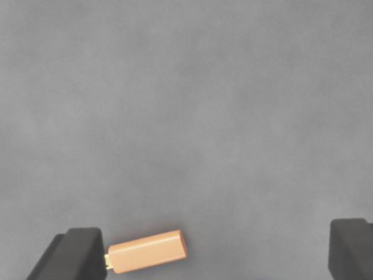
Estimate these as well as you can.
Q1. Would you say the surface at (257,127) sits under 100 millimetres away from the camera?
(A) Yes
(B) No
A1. B

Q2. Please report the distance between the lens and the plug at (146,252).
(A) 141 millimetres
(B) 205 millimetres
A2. B

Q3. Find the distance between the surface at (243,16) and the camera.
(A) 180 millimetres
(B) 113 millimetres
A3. A

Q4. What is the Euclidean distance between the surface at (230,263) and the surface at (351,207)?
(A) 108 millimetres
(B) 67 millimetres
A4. B

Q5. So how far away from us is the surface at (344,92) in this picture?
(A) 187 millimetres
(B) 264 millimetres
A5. A

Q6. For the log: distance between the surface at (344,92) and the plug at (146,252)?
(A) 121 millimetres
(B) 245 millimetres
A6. A

